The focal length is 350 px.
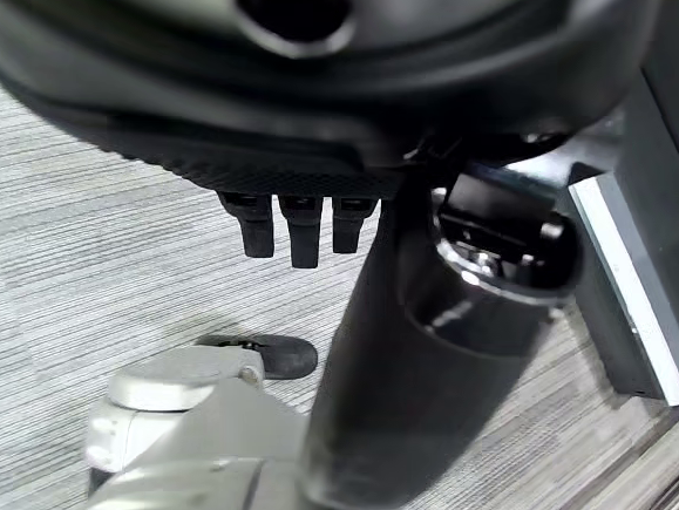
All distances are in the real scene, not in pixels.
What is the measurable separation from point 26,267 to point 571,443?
100.0cm

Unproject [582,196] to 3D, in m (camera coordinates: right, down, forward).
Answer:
(0.446, -0.108, 0.649)

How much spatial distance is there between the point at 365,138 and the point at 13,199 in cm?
63.3

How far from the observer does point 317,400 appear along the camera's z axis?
0.110 meters

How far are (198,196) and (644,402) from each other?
103.2 cm

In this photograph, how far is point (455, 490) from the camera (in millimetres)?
632

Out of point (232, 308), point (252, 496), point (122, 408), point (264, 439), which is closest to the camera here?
point (252, 496)

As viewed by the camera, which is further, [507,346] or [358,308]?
[358,308]

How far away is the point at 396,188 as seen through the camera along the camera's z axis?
84mm

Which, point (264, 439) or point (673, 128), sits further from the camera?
point (673, 128)

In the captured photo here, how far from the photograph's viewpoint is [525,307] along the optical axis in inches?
2.56

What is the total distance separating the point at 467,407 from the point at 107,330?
566 millimetres

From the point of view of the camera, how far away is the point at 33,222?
50.6 centimetres

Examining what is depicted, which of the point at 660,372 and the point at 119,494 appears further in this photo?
the point at 660,372

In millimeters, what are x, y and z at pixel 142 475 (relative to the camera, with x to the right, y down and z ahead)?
(-61, 68, 111)

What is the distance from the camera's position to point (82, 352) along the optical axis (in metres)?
0.502

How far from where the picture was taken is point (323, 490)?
0.345ft

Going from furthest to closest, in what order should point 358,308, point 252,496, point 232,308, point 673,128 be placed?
point 673,128 > point 232,308 > point 252,496 > point 358,308

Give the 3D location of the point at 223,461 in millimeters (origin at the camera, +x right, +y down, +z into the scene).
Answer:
(-39, 70, 121)

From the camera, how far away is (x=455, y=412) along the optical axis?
7.8cm

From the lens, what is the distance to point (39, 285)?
1.640 feet

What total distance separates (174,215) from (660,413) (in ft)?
3.631

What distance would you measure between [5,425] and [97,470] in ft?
1.325
